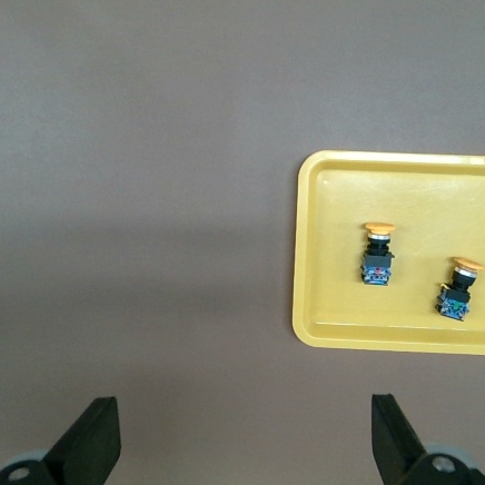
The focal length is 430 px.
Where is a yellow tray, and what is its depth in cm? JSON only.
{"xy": [479, 208], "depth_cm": 57.9}
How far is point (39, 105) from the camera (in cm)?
57.8
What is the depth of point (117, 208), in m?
0.597
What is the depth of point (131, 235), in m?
0.603
